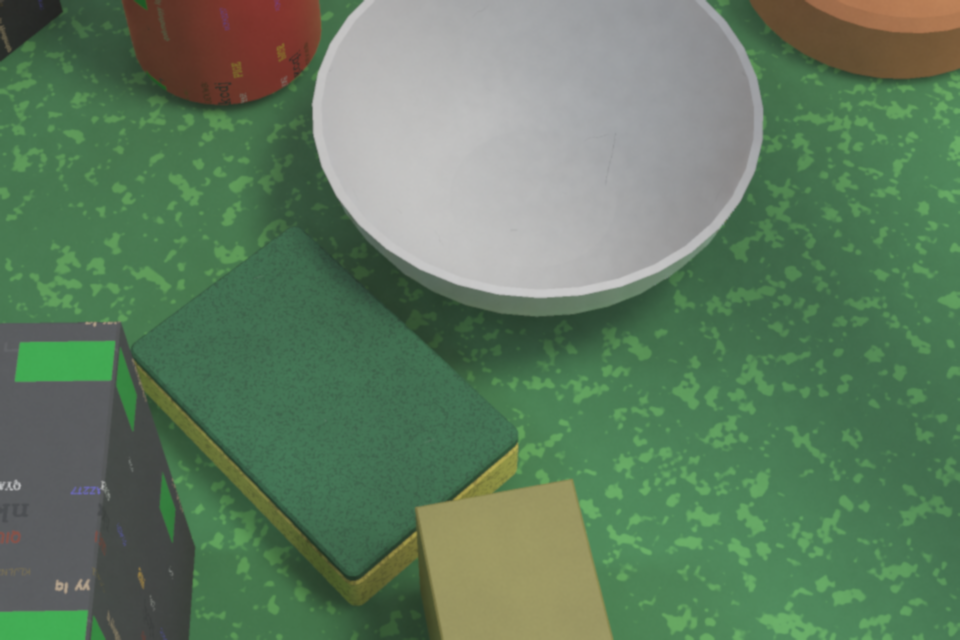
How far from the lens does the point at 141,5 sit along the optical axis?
2.080ft

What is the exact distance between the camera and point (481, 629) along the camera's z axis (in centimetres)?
50.1

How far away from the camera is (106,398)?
0.445 metres

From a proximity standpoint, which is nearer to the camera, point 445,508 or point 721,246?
point 445,508

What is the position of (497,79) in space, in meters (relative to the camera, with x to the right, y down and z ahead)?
(0.007, -0.091, 0.668)

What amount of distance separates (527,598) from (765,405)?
0.476 ft

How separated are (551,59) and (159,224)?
0.523ft

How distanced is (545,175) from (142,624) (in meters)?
0.250

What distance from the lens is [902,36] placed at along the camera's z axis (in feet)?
2.165

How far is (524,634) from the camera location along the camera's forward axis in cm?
50.0

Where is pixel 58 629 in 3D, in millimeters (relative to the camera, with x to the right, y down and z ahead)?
(-99, 73, 414)

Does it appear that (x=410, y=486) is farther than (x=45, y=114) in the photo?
No

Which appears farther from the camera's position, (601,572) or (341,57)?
(341,57)

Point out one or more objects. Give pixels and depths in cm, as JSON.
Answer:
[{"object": "sponge", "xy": [324, 410], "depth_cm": 57.9}]

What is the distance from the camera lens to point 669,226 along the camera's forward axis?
0.631 m

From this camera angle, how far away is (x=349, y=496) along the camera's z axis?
22.15 inches

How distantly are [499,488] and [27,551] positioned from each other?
8.13 inches

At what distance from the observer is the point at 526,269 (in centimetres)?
63.5
